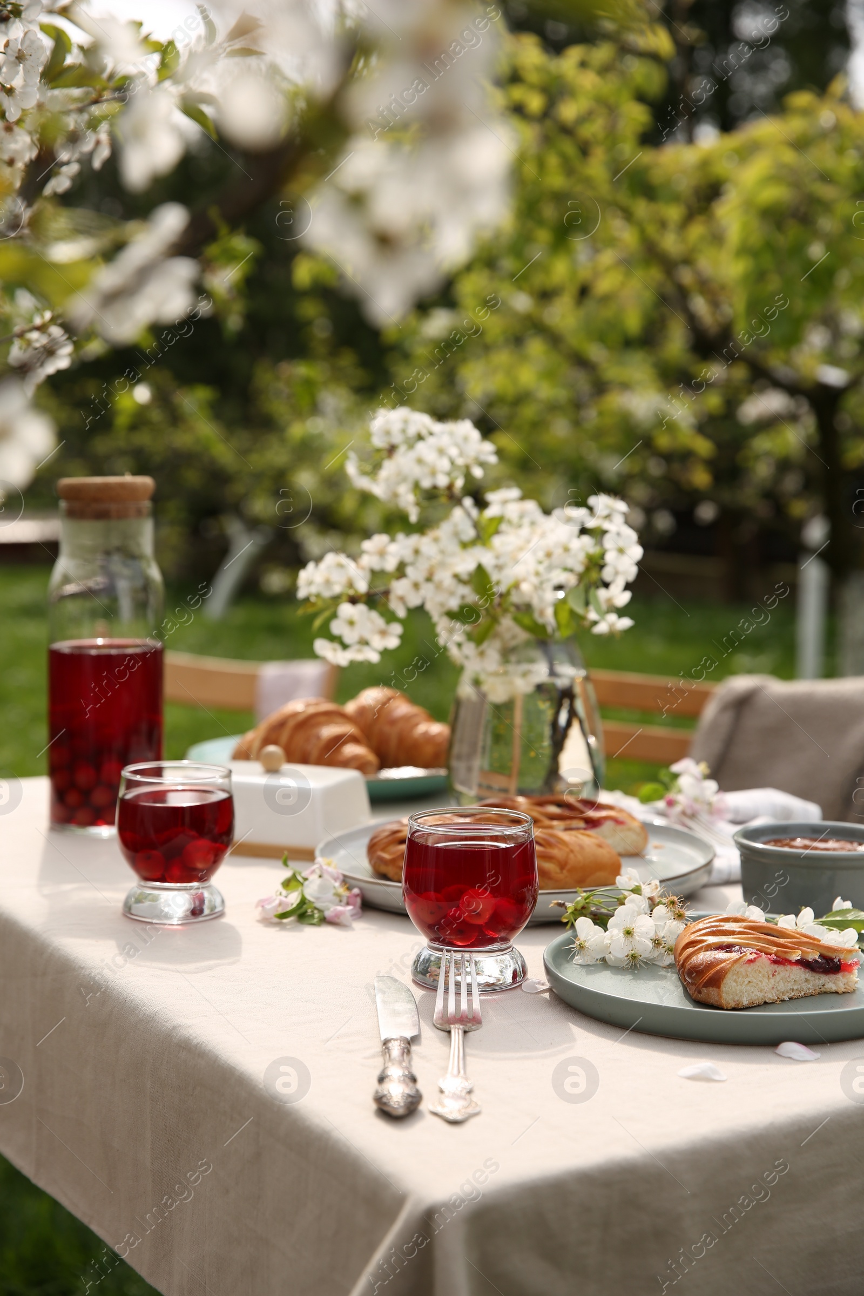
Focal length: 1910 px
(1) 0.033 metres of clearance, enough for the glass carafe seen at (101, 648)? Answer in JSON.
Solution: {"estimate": false}
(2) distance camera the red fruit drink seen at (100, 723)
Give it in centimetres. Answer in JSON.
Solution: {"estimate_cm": 130}
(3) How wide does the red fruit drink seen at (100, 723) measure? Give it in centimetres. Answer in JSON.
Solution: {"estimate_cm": 8}
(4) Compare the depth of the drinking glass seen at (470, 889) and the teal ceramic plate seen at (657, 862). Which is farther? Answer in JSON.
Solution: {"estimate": "teal ceramic plate"}
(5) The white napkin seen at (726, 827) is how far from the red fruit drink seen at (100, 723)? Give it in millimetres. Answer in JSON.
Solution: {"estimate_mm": 442}
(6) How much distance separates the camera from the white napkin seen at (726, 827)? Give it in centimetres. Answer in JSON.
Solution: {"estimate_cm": 135}
